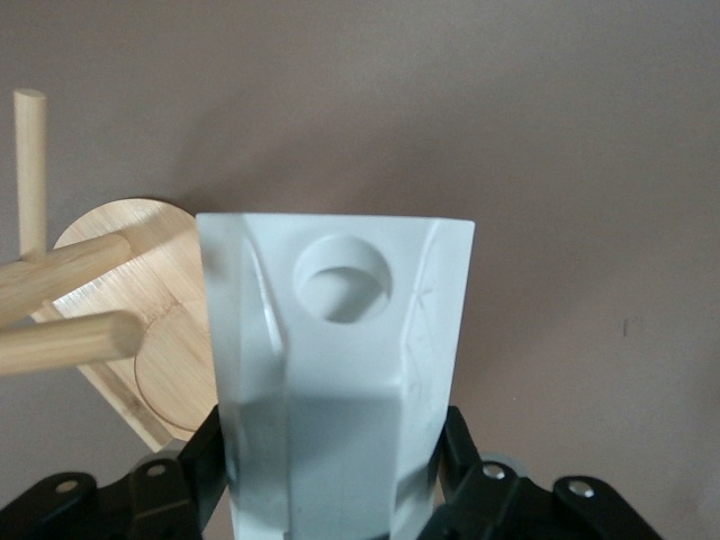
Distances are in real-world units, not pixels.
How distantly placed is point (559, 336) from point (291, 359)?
388mm

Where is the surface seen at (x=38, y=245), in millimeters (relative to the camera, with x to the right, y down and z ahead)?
(-150, -13, 199)

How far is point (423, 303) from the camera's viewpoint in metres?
0.14

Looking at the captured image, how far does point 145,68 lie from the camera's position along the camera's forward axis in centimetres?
32.0

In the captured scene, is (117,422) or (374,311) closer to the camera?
(374,311)

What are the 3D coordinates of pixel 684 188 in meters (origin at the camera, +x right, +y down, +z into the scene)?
(0.336, -0.090, 0.452)

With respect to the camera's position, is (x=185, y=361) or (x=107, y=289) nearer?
(x=107, y=289)

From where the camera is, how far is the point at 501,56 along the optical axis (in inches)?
15.01

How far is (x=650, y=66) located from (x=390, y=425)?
0.46m

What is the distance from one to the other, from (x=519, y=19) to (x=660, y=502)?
0.57m

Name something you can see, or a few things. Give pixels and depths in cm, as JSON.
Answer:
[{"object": "cup", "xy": [338, 384], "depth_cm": 13.6}]

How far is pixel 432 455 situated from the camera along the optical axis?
151 mm

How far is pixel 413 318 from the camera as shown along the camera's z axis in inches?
5.53

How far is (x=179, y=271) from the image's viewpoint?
13.30 inches

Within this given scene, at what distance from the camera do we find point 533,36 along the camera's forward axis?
0.39 metres

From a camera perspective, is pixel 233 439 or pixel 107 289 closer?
pixel 233 439

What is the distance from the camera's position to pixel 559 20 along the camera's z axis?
0.39m

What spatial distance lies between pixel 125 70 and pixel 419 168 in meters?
0.24
